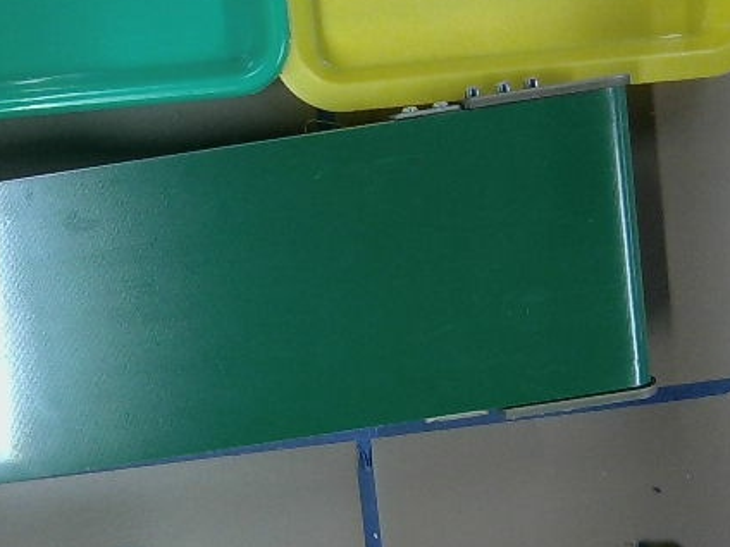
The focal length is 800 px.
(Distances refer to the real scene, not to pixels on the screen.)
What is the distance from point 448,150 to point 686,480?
27.0 centimetres

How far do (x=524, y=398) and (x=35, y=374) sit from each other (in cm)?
24.4

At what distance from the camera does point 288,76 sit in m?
0.413

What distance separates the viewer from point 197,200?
1.252ft

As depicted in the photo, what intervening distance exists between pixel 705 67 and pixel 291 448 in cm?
31.1

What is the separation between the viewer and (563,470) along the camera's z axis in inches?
19.47

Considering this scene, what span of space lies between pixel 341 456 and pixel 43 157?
0.245 meters

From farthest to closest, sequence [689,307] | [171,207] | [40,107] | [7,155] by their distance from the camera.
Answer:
1. [689,307]
2. [7,155]
3. [40,107]
4. [171,207]

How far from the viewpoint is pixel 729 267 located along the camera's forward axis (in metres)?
0.477

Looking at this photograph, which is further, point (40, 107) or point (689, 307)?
point (689, 307)

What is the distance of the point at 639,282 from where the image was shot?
1.324 ft

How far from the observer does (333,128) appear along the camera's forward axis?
44.6cm

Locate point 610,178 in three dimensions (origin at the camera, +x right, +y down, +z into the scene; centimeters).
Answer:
(11.8, -4.6, 39.2)

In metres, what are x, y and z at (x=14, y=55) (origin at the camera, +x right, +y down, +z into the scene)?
(-0.190, -0.118, 0.426)

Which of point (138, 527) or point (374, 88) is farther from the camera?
point (138, 527)

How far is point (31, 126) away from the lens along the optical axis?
437mm

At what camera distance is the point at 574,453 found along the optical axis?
493 millimetres

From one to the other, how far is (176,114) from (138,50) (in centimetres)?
3.9

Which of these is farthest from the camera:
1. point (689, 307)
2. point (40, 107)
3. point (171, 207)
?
point (689, 307)

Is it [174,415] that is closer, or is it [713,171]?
[174,415]

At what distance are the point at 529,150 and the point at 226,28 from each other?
17.5cm

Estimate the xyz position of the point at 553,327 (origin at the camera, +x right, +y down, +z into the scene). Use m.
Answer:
(0.093, 0.027, 0.402)

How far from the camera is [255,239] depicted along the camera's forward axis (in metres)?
0.386
